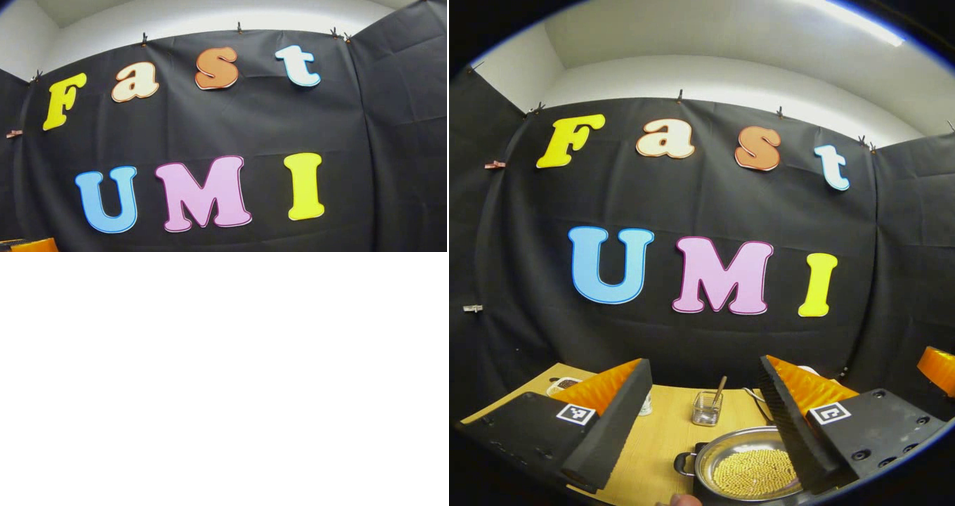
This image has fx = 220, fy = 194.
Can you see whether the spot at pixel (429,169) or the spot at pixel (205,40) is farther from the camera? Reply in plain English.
The spot at pixel (205,40) is further.
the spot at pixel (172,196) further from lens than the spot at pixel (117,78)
No
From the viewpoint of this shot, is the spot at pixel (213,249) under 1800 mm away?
Yes
